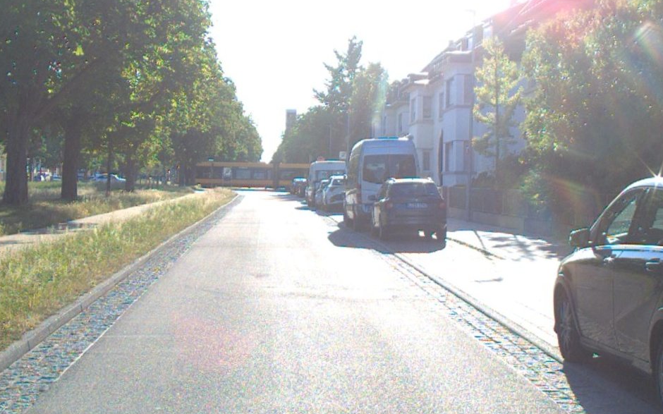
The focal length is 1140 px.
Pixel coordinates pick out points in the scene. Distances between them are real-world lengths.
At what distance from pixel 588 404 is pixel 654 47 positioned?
1490 centimetres

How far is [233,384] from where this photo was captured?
8423mm

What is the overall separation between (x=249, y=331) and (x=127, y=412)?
13.0 ft

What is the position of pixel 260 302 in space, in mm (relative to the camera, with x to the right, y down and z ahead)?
(-873, 1118, 13968)

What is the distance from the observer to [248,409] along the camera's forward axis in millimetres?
7560

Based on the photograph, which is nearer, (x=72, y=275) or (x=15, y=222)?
(x=72, y=275)

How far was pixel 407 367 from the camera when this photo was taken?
9.46m

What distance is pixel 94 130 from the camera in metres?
47.1

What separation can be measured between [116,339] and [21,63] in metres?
24.9

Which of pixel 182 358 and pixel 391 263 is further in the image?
pixel 391 263

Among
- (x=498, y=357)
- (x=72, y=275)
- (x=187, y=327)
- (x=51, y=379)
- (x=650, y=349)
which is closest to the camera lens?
(x=650, y=349)

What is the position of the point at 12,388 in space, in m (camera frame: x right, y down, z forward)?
(-2.32, 1.26, 8.24)

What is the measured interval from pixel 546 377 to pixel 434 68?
5007 cm

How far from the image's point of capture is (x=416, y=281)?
18172mm

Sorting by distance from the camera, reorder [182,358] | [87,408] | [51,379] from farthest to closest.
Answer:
[182,358] > [51,379] > [87,408]

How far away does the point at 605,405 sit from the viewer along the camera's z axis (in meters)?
8.37

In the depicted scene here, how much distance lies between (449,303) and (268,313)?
3.04 metres

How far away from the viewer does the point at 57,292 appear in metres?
13.7

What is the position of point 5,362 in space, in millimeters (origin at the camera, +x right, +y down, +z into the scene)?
(-2690, 1224, 9312)

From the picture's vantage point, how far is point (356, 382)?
8695mm

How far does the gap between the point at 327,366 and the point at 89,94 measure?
103 feet

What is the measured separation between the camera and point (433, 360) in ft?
32.8

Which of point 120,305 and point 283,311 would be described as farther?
point 120,305
